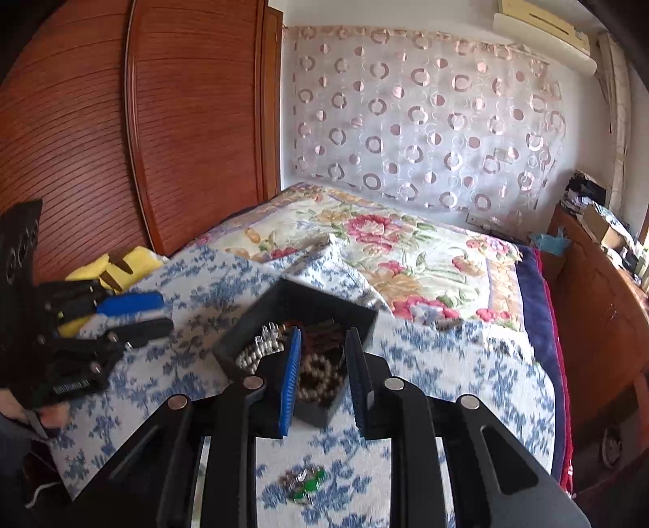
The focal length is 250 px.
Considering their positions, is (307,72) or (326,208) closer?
(326,208)

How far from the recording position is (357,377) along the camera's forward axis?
0.279 ft

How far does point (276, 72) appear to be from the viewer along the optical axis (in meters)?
1.626

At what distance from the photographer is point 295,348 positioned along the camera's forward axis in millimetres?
106

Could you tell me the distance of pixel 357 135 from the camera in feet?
5.898

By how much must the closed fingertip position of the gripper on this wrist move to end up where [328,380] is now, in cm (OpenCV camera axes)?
(0.4, 6.7, 9.8)

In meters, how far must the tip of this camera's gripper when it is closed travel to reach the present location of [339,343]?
0.142

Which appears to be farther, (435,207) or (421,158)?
(435,207)

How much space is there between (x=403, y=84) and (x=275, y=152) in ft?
4.253

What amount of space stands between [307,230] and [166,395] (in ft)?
3.100

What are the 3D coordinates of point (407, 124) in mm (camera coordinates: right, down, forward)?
(638, -1137, 1581)

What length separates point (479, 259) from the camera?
97.3 centimetres

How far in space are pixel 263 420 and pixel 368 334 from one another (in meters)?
0.180

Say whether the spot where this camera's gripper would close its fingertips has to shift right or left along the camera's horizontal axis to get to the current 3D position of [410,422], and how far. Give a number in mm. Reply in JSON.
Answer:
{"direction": "right", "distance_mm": 24}

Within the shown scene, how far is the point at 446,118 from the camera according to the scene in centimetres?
141.5

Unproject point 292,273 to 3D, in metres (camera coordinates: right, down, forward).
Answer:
(-0.097, -0.001, 0.772)

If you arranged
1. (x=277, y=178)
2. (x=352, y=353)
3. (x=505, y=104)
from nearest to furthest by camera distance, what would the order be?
1. (x=352, y=353)
2. (x=505, y=104)
3. (x=277, y=178)

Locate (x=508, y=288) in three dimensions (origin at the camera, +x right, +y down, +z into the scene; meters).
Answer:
(0.754, 0.058, 0.818)

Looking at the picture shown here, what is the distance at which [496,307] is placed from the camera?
729 millimetres

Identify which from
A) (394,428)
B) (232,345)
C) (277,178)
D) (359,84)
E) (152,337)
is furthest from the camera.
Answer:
(277,178)

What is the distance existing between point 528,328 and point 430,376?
71.3 centimetres

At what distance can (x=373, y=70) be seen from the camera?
1417mm

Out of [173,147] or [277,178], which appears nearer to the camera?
[173,147]

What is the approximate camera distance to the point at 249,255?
87.5 cm

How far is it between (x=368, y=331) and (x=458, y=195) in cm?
191.0

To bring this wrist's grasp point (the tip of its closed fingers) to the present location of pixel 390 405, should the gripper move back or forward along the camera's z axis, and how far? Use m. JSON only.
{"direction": "back", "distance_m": 0.057}

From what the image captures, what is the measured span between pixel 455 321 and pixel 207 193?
108.7cm
